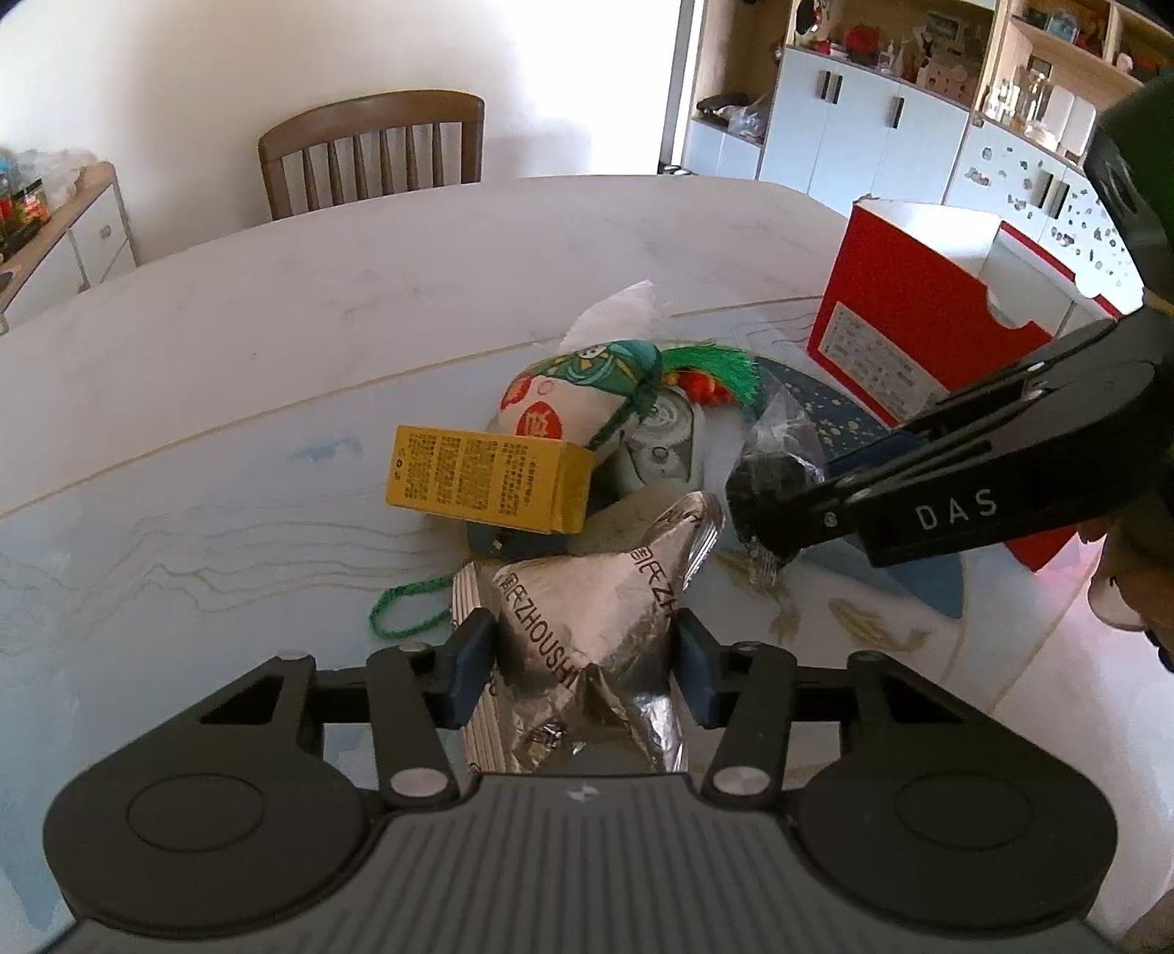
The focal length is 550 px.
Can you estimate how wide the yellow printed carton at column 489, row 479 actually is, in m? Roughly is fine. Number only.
0.03
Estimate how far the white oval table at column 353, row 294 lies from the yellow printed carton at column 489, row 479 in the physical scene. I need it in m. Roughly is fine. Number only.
0.24
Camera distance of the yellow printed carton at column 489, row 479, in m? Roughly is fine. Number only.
0.19
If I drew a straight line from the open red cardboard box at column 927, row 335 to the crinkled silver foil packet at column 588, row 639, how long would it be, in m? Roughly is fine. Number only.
0.25
